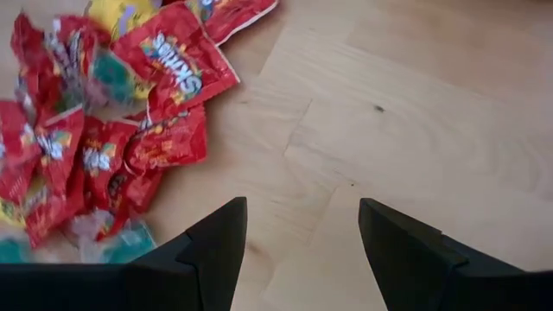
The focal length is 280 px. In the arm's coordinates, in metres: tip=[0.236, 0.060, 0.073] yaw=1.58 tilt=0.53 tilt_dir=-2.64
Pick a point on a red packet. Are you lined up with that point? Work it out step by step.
Red packet: at (168, 50)
Where the gripper would land: (326, 197)
Error right in the picture ≈ -0.114 m
Error up in the picture ≈ 0.108 m
Picture right, in the arm's axes = (cos(yaw), sin(yaw)) = (cos(1.58), sin(1.58)) = (-0.009, 1.000)
Picture up, in the arm's axes = (-sin(yaw), cos(yaw)) = (-1.000, -0.009)
Move = error right * picture right + error up * picture up = -0.114 * (-0.009, 1.000) + 0.108 * (-1.000, -0.009) = (-0.107, -0.115) m
Target = tip + move = (0.236, 0.060) + (-0.107, -0.115) = (0.129, -0.055) m
Length of the move = sqrt((-0.107)^2 + (-0.115)^2) = 0.157 m
Lined up (within 0.02 m)? 0.157 >= 0.02, so no
